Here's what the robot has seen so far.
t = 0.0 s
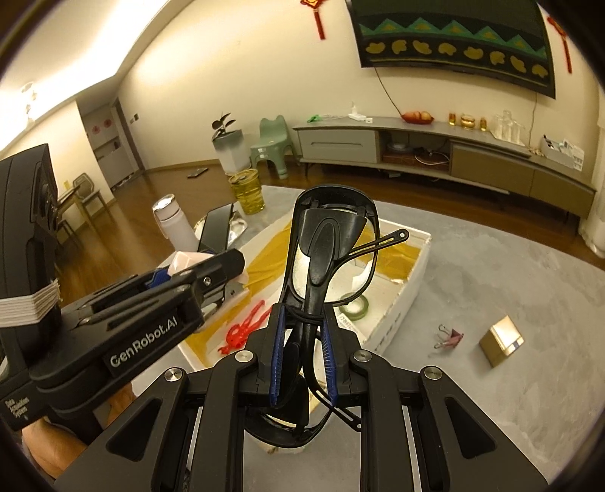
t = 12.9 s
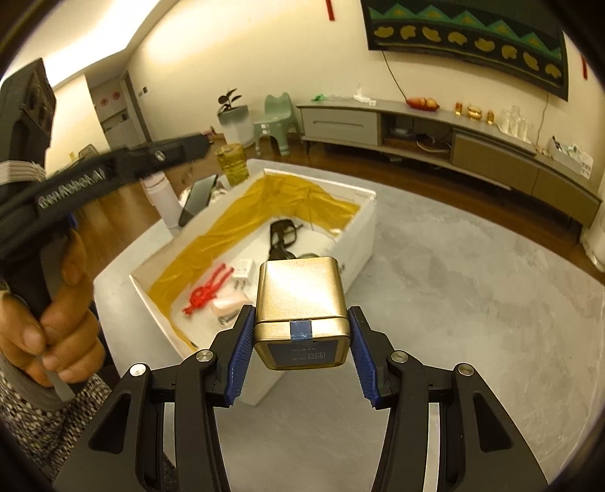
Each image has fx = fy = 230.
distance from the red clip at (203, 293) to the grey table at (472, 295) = 44 cm
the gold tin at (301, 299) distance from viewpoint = 11 cm
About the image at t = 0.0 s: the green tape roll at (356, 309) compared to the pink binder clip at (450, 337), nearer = the pink binder clip
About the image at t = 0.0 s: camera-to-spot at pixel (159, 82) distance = 232 cm
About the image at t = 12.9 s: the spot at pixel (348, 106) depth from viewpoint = 130 cm
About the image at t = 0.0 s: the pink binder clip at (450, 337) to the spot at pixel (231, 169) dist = 247 cm
